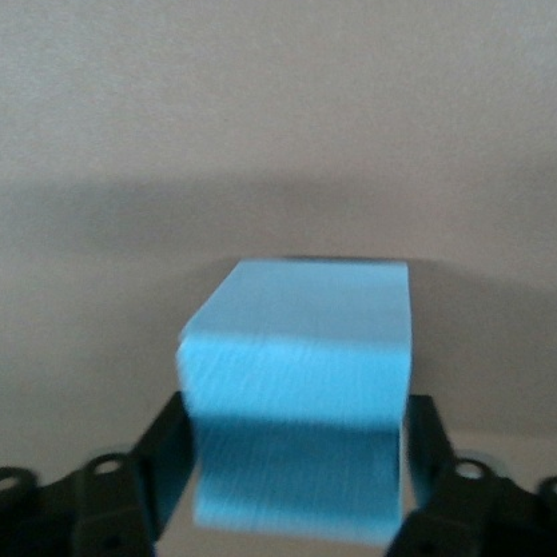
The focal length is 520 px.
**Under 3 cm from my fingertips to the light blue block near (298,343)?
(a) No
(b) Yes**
(a) No

